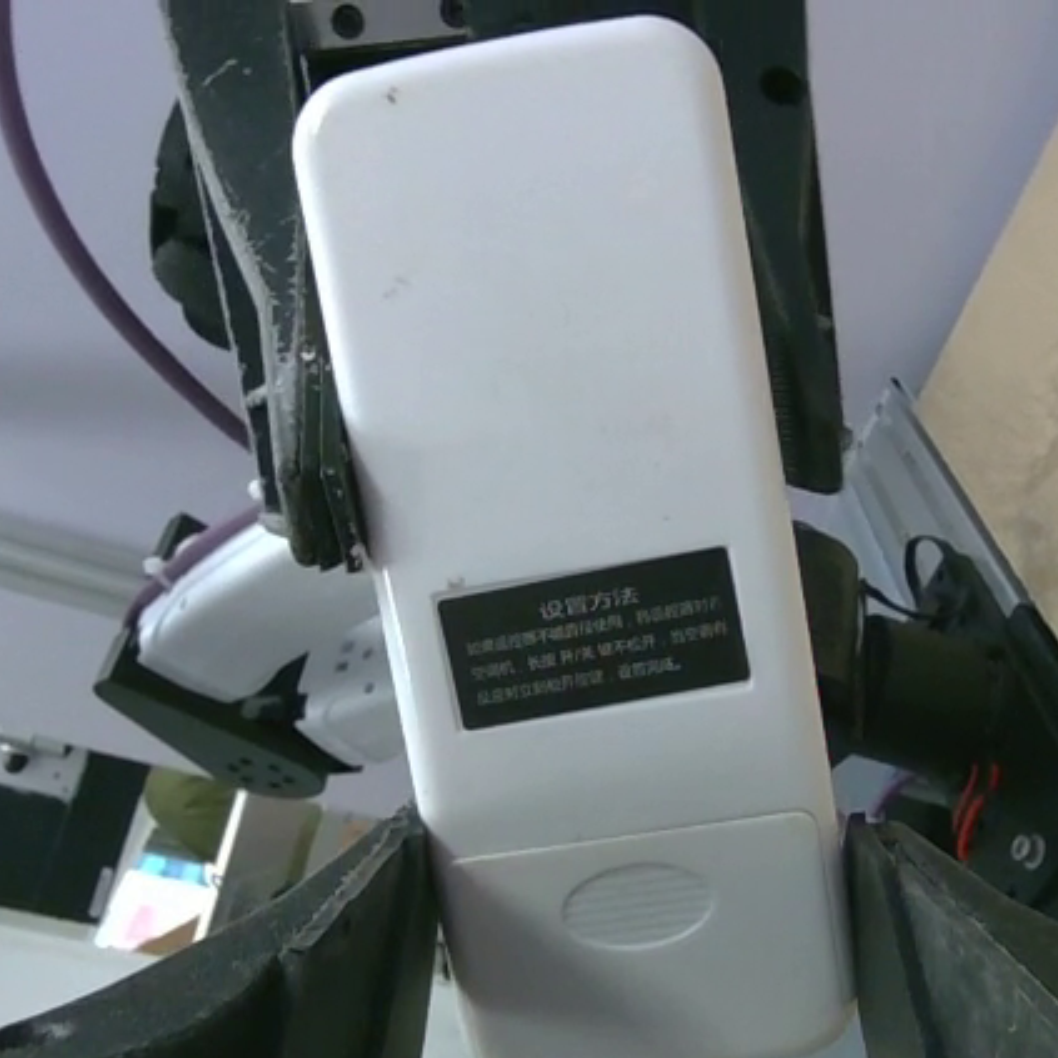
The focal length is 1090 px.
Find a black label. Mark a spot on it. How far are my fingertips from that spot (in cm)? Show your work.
Where the fingertips would meet: at (649, 808), depth: about 14.8 cm
Black label: at (616, 636), depth: about 13.3 cm
Ahead = object depth - fingertip depth = 13.3 - 14.8 = -1.5 cm
Right of the fingertips: about -0.4 cm
Down from the fingertips: about -2.4 cm
Total distance = sqrt(ahead^2 + right^2 + down^2) = sqrt((-1.5)^2 + (-0.4)^2 + (-2.4)^2) = 2.9 cm
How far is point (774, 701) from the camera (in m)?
0.134
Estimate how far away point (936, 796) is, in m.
0.478
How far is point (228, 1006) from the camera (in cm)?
7.4
